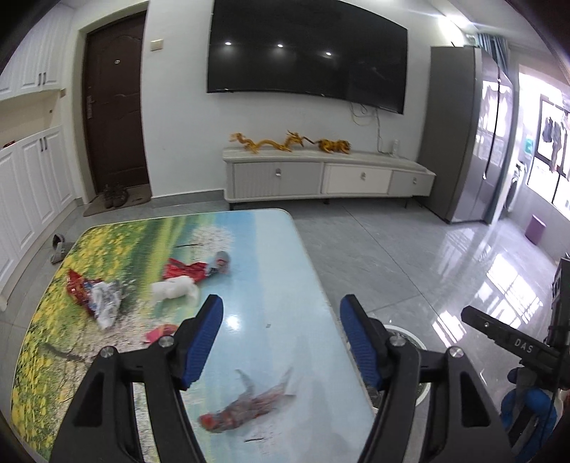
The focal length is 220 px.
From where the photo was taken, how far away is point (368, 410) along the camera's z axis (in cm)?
18.2

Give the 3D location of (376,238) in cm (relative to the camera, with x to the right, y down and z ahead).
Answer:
(61.8, -1.3, 135.0)

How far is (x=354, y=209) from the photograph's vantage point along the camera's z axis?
1.665 metres

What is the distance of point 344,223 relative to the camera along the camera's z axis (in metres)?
1.472

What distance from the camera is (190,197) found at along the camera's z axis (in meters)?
1.574

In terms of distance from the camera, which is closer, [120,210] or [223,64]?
[223,64]

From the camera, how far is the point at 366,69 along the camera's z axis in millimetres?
1200

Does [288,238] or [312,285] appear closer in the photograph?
[312,285]

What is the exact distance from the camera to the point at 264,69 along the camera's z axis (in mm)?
1109

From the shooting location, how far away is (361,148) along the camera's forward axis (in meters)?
1.667

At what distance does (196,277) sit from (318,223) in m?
1.183

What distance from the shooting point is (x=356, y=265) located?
44.23 inches

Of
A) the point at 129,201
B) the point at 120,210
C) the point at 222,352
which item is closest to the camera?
the point at 222,352

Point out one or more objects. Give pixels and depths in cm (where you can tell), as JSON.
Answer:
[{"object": "red wrapper", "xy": [185, 269], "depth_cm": 33.3}, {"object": "brown door", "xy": [114, 107]}, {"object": "white TV cabinet", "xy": [327, 178], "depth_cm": 145.2}, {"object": "picture-printed table", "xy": [277, 255], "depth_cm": 40.9}, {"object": "red-and-silver wrapper", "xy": [94, 294]}, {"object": "white crumpled tissue", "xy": [174, 289], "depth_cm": 29.4}]

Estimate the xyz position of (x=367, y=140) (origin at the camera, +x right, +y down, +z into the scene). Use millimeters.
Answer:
(727, -857, 1633)

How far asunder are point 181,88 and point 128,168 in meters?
1.200

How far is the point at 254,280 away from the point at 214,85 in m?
1.344

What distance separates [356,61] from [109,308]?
6.181ft
